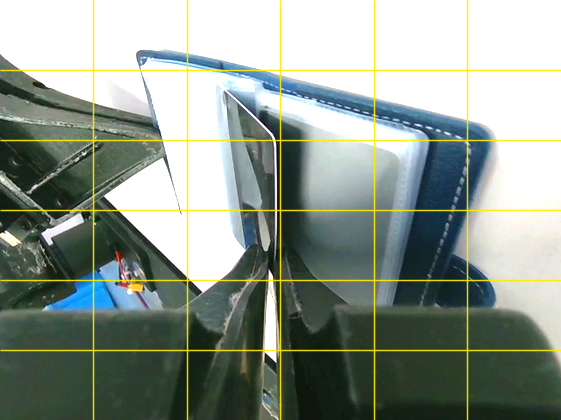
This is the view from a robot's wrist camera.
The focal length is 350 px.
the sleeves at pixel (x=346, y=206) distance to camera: 0.112 m
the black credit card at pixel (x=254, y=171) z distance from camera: 0.136 m
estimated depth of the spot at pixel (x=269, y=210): 0.133 m
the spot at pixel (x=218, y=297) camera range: 0.084 m
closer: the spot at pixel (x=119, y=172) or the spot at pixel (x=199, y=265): the spot at pixel (x=119, y=172)
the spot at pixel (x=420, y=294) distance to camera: 0.110 m
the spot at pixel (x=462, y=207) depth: 0.089 m
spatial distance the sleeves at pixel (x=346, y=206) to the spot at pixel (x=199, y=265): 0.187 m
